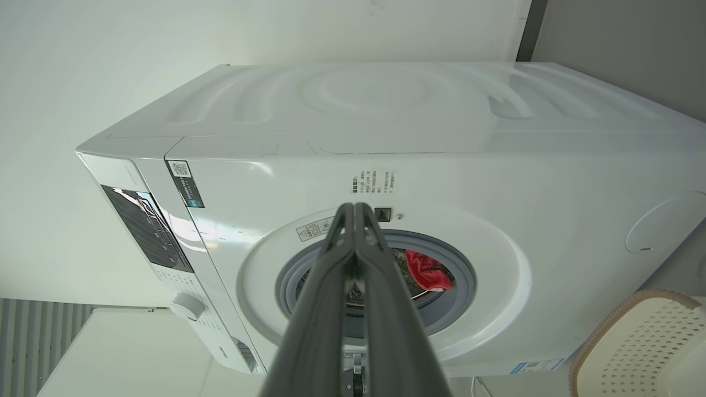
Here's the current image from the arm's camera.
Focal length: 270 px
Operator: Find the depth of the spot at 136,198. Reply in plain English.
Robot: Seen from the camera, the spot at 136,198 lies at a depth of 34.3 centimetres.
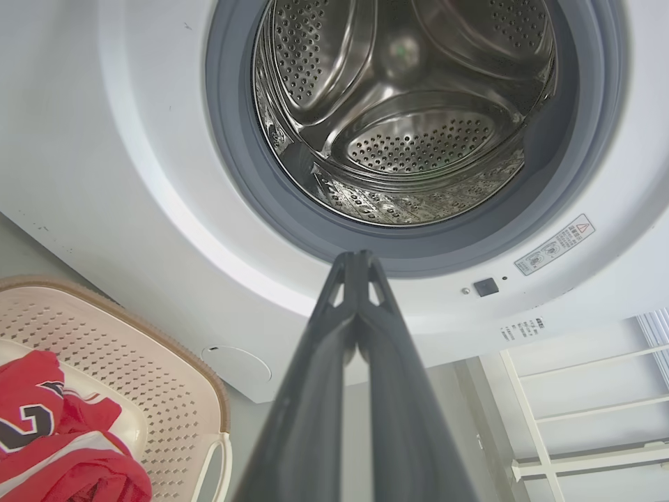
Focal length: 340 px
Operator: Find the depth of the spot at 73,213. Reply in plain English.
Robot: Seen from the camera, the spot at 73,213 lies at a depth of 40.8 centimetres.
